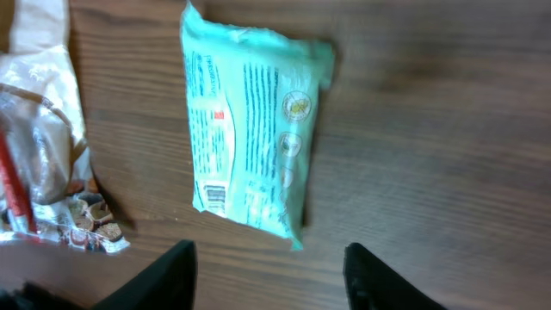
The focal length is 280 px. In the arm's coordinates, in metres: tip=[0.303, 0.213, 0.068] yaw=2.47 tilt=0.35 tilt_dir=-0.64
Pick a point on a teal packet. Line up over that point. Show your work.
Teal packet: pixel (256, 72)
Where the gripper would land: (318, 162)
Offset right in the picture ≈ -0.025 m
Offset up in the picture ≈ 0.052 m
Picture right, in the arm's axes = (cos(yaw), sin(yaw)) = (cos(2.47), sin(2.47)) = (-0.783, 0.622)
Picture up, in the arm's axes = (-sin(yaw), cos(yaw)) = (-0.622, -0.783)
Move = offset right × picture right + offset up × picture up = -0.025 × (-0.783, 0.622) + 0.052 × (-0.622, -0.783) = (-0.013, -0.056) m
New position = tip + move = (0.303, 0.213) + (-0.013, -0.056) = (0.290, 0.157) m
Length of the move = √((-0.013)² + (-0.056)²) = 0.057 m
Lined up already (within 0.02 m)? 0.057 ≥ 0.02, so no
